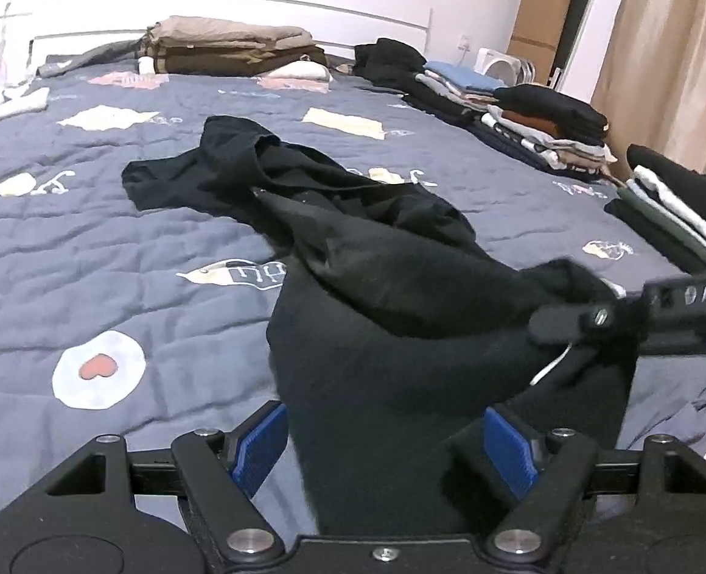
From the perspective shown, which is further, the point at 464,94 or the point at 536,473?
the point at 464,94

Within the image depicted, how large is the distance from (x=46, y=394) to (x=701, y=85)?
1.953 m

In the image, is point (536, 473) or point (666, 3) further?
point (666, 3)

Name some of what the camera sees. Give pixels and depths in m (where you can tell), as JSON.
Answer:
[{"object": "grey quilted bed", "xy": [38, 263], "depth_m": 0.332}, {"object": "crumpled black garment", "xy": [373, 275]}]

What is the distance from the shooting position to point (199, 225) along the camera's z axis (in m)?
0.439

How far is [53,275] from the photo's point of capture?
1.055ft

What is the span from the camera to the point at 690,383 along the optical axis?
1.228 ft

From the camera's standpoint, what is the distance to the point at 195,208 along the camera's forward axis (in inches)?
18.42

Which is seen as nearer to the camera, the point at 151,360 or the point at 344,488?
the point at 344,488

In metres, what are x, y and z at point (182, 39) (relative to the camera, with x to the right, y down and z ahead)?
(-0.557, -0.789, 1.227)

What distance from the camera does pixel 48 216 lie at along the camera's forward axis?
1.348 feet

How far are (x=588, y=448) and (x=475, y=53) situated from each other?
2422 mm

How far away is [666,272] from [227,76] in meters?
1.353

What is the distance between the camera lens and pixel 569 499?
0.225 ft

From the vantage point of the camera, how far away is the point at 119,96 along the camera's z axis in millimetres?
948

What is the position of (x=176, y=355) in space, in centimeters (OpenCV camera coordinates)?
(-11.8, 4.5, 28.4)

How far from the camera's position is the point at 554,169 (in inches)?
39.56

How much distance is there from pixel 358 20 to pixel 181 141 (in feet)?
4.674
